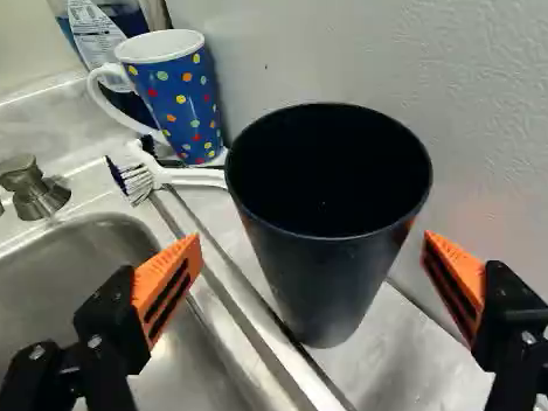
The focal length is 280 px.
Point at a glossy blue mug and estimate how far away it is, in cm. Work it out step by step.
Pixel: (175, 102)
Edges: (101, 107), (215, 92)
Apparent size = √((215 - 101)² + (107 - 92)²) = 115 px
Actual size ≈ 12.6 cm
Distance = focal length · actual size / apparent size = 280 · 12.6 / 115 = 30.7 cm
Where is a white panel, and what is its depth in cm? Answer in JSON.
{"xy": [531, 49], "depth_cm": 10.5}
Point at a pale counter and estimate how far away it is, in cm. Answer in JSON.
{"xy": [399, 392], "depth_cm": 19.5}
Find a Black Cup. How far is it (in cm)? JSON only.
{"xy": [326, 270], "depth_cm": 10.9}
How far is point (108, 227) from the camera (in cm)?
31.0
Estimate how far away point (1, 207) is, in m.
0.238
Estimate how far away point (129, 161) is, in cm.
29.8
